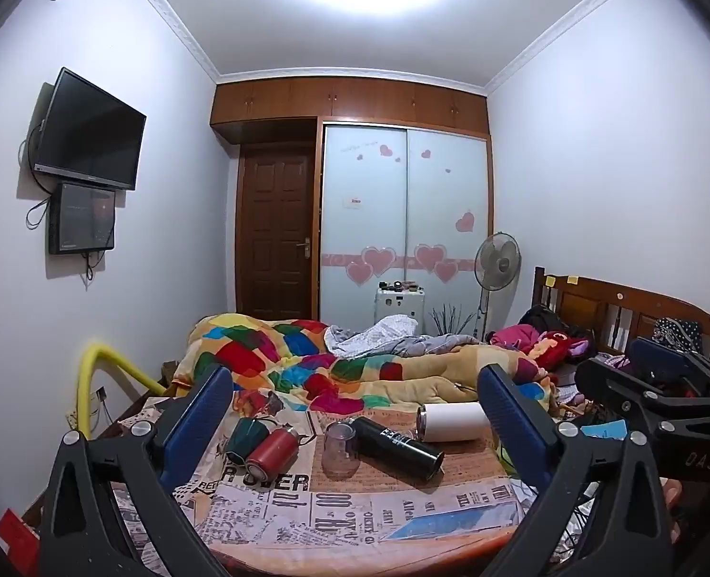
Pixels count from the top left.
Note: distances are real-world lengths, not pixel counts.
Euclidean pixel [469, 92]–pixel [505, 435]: 9.9 ft
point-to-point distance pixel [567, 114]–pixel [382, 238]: 5.7 ft
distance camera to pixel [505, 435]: 0.3 ft
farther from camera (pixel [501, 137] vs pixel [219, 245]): pixel [219, 245]
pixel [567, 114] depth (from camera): 3.9 ft
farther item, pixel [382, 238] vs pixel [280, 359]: pixel [382, 238]
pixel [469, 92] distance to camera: 7.1 ft
